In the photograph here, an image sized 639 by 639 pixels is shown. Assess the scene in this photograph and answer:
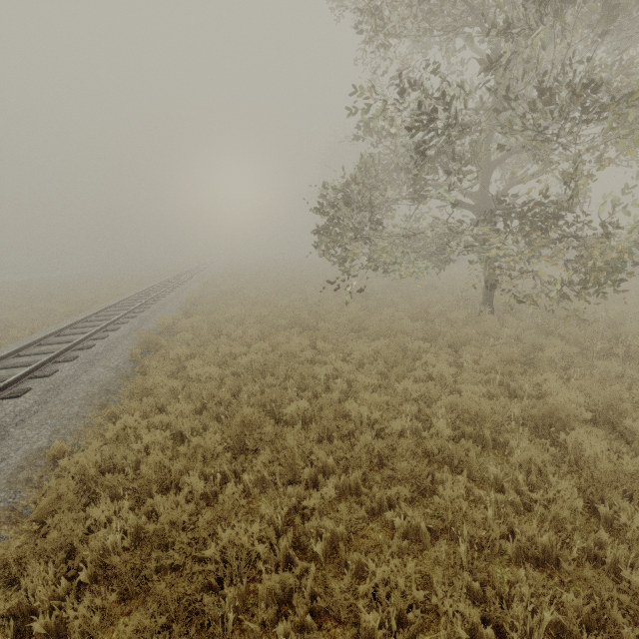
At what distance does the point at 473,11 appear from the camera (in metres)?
7.40

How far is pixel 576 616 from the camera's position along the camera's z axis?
2740 mm

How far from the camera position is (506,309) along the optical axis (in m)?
12.8

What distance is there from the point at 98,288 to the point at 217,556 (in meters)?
30.2

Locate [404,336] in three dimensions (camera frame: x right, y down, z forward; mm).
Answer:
(2766, 566, 10352)

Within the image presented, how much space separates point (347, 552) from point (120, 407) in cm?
545

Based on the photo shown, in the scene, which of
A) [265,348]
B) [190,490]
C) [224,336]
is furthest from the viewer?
[224,336]

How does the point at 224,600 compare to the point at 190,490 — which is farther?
the point at 190,490

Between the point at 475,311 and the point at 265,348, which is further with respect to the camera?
the point at 475,311

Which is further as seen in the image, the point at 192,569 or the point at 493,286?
the point at 493,286

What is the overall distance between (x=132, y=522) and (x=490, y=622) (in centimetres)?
408

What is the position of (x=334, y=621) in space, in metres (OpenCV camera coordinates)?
(0.15, 2.95, 3.12)

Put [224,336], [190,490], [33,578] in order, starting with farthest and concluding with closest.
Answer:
1. [224,336]
2. [190,490]
3. [33,578]

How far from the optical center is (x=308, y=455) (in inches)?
203

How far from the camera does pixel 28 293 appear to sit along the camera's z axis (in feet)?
86.3

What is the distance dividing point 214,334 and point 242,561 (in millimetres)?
9403

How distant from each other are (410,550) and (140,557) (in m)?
3.07

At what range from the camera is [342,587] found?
312 centimetres

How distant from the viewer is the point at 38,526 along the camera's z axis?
4.07 metres

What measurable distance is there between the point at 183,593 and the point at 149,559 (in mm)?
981

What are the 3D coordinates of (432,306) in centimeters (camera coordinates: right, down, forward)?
(531, -63, 1498)

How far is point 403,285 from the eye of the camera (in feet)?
62.6

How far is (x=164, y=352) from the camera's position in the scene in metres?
9.98
